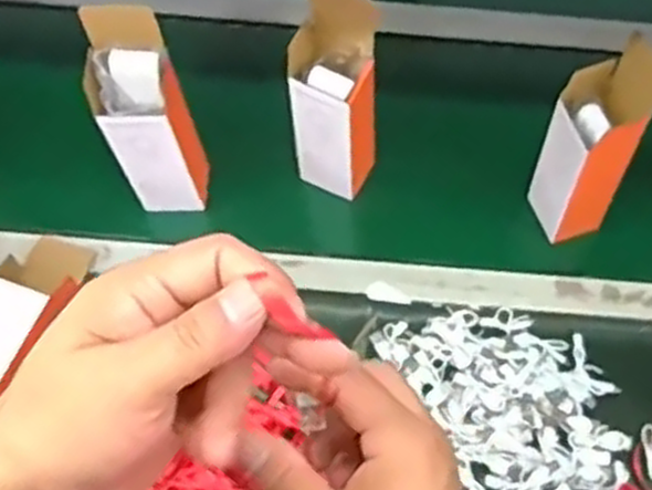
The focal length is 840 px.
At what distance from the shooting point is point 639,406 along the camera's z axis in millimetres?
808

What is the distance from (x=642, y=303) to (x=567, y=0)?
1.996ft

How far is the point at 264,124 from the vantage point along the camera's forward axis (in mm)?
982

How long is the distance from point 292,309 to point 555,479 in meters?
0.519

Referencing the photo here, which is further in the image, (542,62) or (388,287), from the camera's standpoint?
(542,62)

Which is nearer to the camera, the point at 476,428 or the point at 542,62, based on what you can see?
the point at 476,428

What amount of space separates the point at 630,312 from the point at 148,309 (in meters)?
0.646

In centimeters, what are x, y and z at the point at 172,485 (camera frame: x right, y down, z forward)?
(-13.2, 20.9, 74.5)

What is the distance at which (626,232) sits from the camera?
1212 mm

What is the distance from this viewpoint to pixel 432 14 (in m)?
0.972

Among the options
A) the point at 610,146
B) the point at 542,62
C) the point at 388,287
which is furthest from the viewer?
the point at 542,62

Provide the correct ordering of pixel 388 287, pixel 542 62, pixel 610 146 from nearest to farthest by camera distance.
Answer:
1. pixel 610 146
2. pixel 388 287
3. pixel 542 62

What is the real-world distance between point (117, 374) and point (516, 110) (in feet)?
2.627

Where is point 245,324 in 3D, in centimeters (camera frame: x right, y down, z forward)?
(-2.8, 2.9, 30.9)

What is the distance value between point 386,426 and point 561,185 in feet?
1.592

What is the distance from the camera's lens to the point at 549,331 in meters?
0.822

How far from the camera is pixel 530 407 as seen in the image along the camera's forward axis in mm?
786

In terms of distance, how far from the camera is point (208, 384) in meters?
0.339

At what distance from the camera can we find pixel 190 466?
0.739 meters

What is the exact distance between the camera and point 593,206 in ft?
2.709

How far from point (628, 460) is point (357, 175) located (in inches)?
15.72

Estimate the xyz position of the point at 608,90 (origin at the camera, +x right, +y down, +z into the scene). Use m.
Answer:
(0.255, -0.140, 0.737)

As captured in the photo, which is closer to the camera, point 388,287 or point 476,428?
point 476,428
